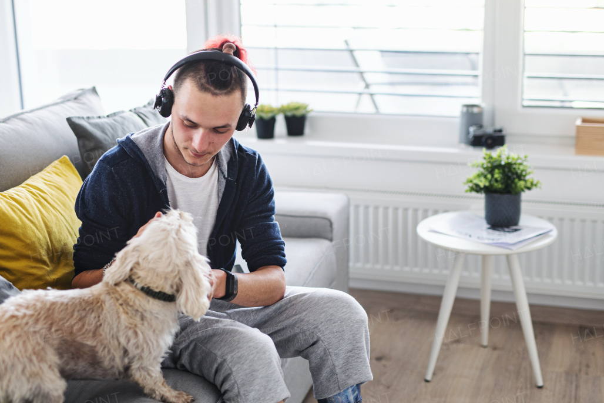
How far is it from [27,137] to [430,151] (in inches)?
62.0

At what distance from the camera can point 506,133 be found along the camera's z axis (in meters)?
2.74

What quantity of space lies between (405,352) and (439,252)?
519 millimetres

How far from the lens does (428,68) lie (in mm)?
2775

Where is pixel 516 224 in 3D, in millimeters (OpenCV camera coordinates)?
(717, 77, 2138)

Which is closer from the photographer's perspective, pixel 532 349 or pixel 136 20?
pixel 532 349

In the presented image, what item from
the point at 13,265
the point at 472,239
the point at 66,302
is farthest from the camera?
the point at 472,239

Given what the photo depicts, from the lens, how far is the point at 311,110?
2.91 m

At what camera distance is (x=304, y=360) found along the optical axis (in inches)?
75.4

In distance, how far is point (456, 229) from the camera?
2146 mm

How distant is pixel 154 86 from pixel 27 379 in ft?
7.25

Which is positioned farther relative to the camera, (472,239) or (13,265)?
(472,239)

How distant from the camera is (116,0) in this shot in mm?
2971

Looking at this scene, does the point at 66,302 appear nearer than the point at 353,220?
Yes

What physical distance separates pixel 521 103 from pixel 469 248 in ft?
3.28

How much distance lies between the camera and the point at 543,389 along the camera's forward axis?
209cm

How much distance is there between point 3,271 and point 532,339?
162 cm

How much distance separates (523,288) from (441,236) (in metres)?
0.33

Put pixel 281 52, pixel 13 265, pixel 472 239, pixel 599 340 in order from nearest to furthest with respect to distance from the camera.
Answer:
pixel 13 265
pixel 472 239
pixel 599 340
pixel 281 52

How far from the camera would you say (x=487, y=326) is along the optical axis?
2393 millimetres

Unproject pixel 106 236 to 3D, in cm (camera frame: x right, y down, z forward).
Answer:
(-41, 7, 135)

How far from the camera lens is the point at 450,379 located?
7.10 feet

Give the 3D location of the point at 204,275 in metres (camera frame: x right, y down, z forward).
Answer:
(-0.18, 0.13, 1.15)
